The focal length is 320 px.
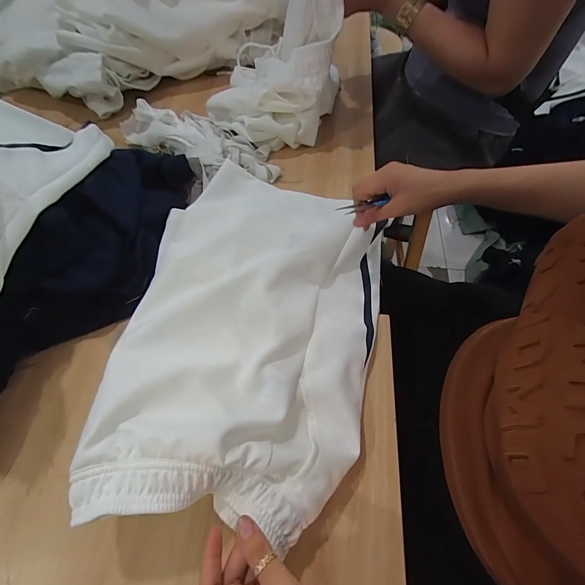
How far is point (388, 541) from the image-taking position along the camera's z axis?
30.8 cm

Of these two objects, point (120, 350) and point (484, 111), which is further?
point (484, 111)

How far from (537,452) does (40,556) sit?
0.424 metres

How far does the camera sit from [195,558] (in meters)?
0.304

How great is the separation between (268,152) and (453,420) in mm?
511

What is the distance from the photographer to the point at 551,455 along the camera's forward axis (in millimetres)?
168

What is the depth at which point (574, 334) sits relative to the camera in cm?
19.3

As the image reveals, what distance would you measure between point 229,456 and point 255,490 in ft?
0.145

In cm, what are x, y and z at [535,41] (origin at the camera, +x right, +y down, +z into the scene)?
(31.9, -33.0, 42.4)

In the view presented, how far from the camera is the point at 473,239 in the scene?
1411 millimetres

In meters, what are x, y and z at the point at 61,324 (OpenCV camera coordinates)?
(-0.288, 0.040, 0.402)

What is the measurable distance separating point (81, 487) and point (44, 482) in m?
0.120

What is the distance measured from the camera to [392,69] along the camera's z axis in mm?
719

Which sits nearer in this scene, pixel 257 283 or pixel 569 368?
pixel 569 368

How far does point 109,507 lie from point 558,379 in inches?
12.78

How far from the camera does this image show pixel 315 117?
56.8cm

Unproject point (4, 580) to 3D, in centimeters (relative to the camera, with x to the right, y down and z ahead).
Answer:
(-26.3, 26.3, 29.5)

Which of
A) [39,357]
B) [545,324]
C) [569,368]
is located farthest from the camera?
[39,357]

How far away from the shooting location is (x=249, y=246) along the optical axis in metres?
0.434

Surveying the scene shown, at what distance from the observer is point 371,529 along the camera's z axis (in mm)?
314

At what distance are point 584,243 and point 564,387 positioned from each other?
104mm

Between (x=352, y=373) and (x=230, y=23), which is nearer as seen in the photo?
(x=352, y=373)

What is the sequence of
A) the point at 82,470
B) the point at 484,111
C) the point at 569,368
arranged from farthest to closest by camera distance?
the point at 484,111 → the point at 82,470 → the point at 569,368
